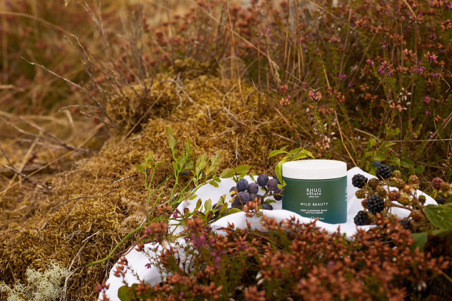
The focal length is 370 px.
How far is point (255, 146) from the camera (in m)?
0.611
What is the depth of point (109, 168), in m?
0.617
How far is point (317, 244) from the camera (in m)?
0.356
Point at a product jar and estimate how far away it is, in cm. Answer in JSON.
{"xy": [316, 189], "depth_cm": 44.2}
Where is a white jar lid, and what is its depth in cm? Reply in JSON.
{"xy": [314, 169], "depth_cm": 43.9}
